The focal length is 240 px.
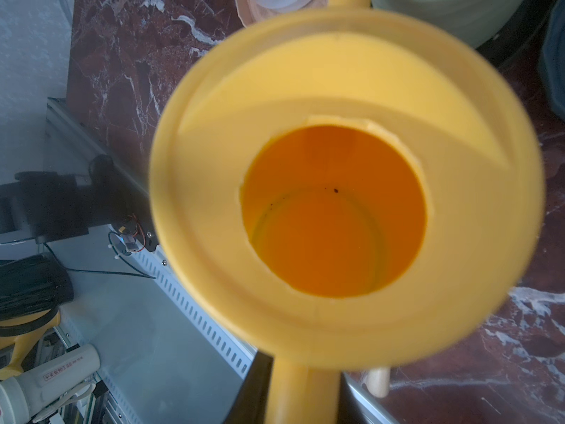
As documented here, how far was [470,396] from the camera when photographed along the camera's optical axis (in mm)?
215

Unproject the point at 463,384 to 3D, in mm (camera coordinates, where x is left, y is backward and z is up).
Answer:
(-172, -216, -152)

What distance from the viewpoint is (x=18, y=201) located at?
307 millimetres

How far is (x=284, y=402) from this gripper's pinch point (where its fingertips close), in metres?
0.045

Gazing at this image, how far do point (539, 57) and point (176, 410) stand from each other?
655 mm

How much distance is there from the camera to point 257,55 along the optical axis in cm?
6.2

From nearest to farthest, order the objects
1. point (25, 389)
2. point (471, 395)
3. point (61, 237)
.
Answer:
point (471, 395), point (61, 237), point (25, 389)

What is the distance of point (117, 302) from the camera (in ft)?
1.679

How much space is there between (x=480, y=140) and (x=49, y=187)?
0.447 metres

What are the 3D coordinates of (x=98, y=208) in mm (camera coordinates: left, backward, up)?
(288, -388, 5)

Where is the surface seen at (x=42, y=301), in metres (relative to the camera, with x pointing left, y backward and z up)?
(0.553, -0.575, -0.194)

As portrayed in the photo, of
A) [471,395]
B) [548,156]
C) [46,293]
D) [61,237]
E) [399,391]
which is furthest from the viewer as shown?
[46,293]

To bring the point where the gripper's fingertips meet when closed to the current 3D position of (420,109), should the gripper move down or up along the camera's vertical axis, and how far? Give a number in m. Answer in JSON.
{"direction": "up", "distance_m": 0.073}

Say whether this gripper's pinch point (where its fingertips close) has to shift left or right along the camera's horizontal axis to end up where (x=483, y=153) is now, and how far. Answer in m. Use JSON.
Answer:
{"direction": "right", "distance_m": 0.039}

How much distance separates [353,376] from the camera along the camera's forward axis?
0.889 feet

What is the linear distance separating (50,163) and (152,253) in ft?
1.251

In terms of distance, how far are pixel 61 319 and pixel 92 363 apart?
7.47 inches

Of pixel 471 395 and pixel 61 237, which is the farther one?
pixel 61 237

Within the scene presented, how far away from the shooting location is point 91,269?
1.797ft

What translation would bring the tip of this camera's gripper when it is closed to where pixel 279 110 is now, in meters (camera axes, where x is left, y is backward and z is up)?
(0.006, 0.036, 0.075)

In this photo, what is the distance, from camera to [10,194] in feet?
1.004

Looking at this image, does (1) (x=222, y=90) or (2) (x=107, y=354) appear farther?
(2) (x=107, y=354)

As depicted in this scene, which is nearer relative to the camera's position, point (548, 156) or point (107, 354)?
point (548, 156)

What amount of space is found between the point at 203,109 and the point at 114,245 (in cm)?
52.7

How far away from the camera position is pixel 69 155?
0.520 metres

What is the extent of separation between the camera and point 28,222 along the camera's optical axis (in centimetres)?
30.9

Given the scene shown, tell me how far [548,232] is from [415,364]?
15.9cm
